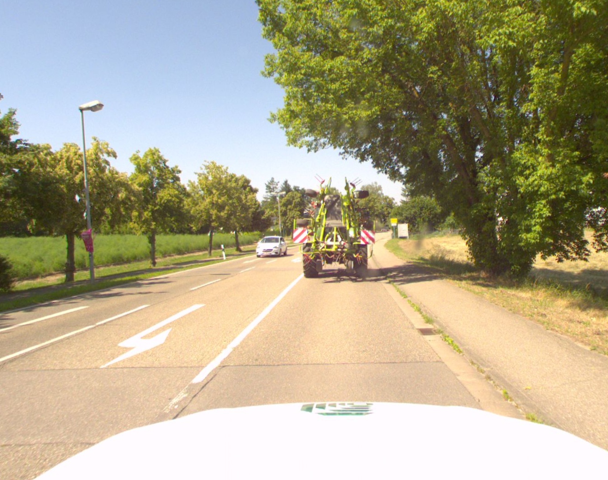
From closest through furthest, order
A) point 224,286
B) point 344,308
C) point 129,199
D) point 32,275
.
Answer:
1. point 344,308
2. point 224,286
3. point 129,199
4. point 32,275

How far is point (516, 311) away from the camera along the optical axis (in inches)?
303

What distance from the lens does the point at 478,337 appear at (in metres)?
6.17

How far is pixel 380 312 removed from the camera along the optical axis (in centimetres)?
867

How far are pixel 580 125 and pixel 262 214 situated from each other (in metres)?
42.4

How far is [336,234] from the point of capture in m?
14.8

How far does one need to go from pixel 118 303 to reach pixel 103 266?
29241 mm

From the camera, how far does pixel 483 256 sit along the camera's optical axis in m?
14.9

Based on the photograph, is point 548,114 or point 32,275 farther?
point 32,275

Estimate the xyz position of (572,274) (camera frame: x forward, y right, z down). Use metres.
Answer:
(22.50, 14.07, 1.78)

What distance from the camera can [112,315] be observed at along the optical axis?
9288 millimetres

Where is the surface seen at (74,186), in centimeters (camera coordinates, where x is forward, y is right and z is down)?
(2100, -1039, -241)

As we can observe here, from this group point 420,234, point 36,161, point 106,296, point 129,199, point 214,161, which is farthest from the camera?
point 420,234

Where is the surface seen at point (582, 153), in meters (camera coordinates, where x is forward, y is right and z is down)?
(9.23, 6.01, -1.83)

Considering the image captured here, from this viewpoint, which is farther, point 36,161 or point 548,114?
point 36,161

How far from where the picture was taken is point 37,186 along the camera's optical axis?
771 inches

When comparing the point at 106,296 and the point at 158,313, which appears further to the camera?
the point at 106,296

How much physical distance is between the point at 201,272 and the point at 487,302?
45.0 feet

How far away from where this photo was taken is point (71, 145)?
2198 cm

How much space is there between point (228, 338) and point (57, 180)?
54.0ft

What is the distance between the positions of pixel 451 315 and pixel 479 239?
8.14 metres

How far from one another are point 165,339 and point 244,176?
4724cm

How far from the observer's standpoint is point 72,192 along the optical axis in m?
23.1
